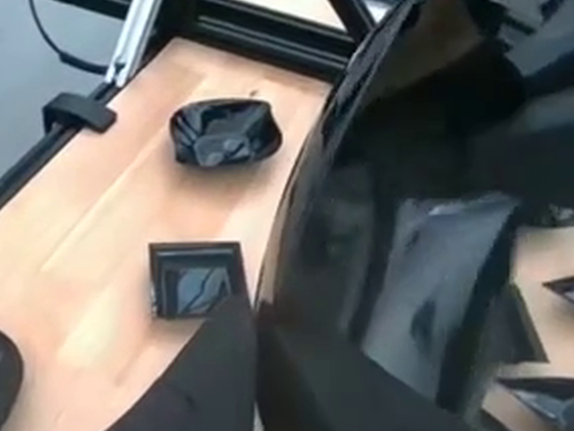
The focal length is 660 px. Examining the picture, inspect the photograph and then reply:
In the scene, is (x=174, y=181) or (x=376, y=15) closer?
(x=174, y=181)

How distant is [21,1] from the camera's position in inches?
90.61

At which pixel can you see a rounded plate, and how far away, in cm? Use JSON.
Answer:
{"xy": [405, 227], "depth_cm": 13.2}

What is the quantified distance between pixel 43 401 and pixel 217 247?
0.496 feet

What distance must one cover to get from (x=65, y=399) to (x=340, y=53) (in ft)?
1.40

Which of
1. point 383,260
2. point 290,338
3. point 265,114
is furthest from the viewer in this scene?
point 265,114

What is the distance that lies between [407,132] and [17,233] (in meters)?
0.38

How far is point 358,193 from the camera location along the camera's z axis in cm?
12.5

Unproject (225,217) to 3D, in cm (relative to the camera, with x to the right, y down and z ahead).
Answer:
(-4.8, 0.2, 48.7)

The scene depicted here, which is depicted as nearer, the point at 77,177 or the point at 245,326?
the point at 245,326

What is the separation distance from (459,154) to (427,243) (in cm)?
1.9

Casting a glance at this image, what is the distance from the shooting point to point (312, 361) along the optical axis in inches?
3.18

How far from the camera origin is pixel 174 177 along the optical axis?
0.51 m

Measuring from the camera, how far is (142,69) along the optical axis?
610mm

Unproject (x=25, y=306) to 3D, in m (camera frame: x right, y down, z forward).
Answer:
(-0.167, 0.058, 0.400)

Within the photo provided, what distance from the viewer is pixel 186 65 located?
627 millimetres

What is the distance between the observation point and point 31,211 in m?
0.46

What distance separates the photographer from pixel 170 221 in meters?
0.47
